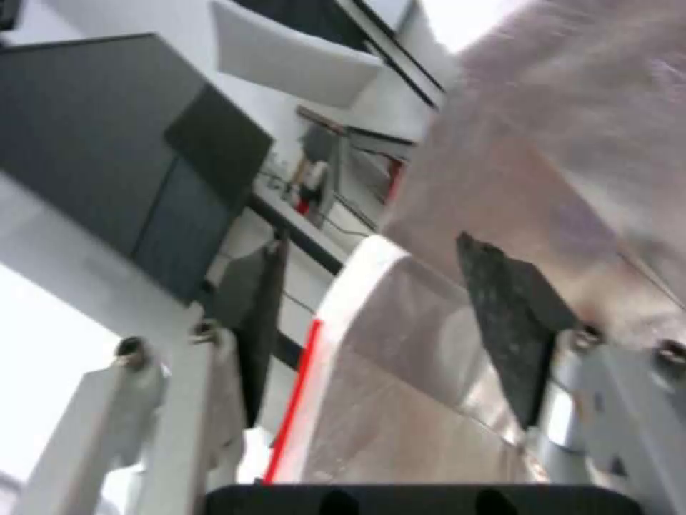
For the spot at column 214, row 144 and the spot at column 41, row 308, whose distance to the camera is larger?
The spot at column 214, row 144 lies farther out.

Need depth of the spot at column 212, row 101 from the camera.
Around 131 centimetres.

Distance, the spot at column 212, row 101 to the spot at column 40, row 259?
Straight line: 73 centimetres.

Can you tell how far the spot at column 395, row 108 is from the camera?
I'd estimate 277 centimetres.

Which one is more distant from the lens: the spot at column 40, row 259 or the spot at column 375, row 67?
That's the spot at column 375, row 67.

